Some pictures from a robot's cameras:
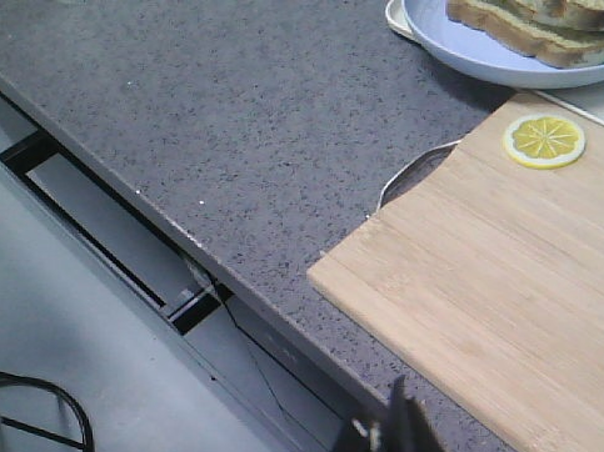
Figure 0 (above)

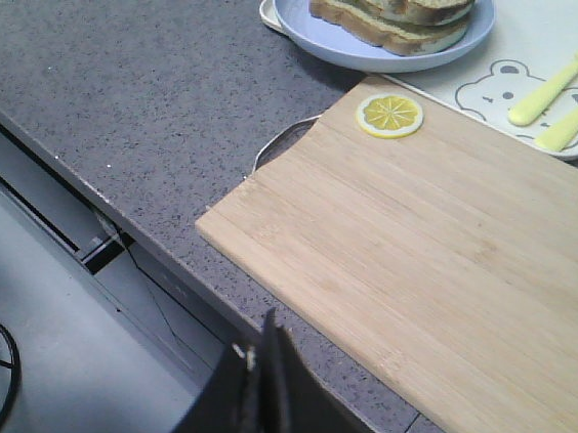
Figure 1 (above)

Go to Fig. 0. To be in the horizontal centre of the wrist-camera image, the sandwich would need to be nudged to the left.
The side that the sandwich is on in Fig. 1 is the right.
